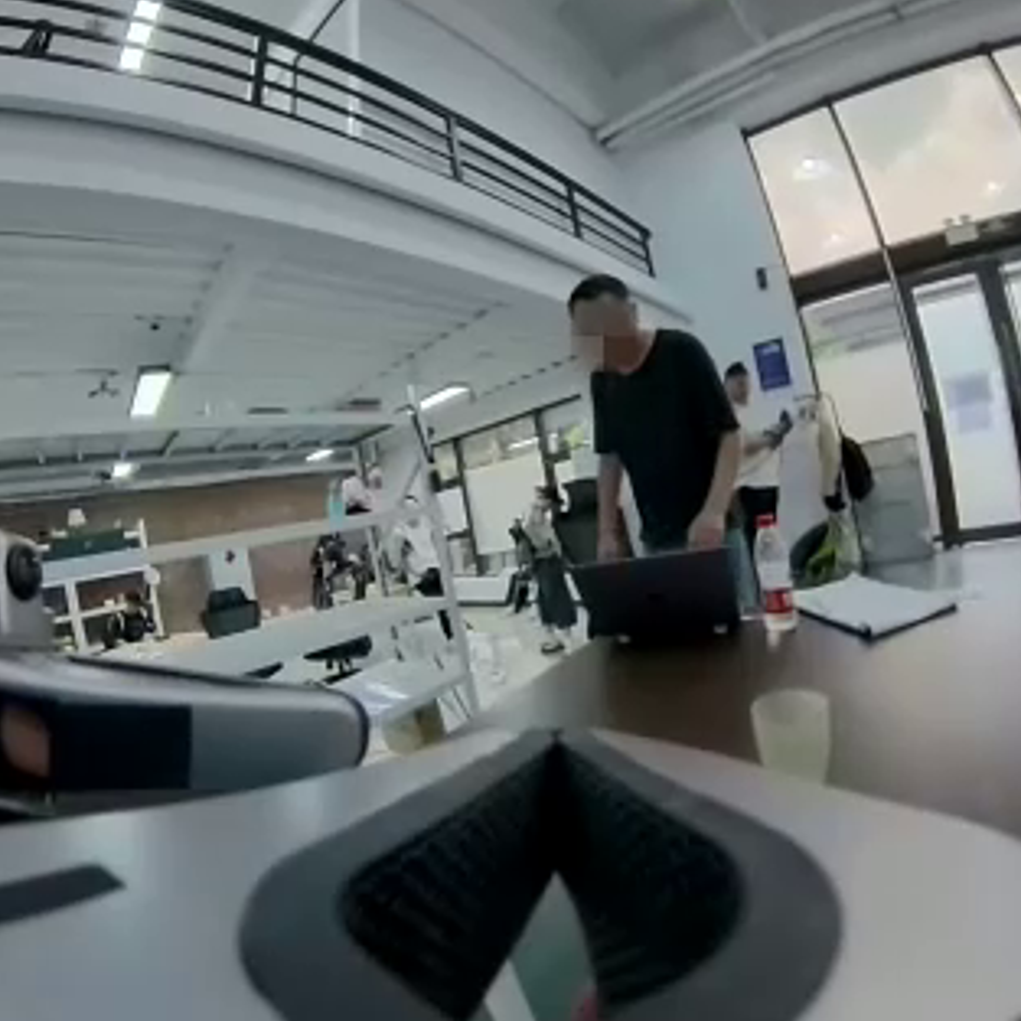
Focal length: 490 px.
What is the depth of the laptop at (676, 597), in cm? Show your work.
True size: about 27.8 cm
Endpoints: (589, 608), (735, 590)
Size in pixels = sqrt((735 - 589)^2 + (608 - 590)^2) = 147 px
Distance from the camera = focal length * true size / size in pixels = 490 * 27.8 / 147 = 92.7 cm
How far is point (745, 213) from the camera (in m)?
3.874
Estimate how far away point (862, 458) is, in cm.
327.7
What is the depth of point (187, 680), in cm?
9.5
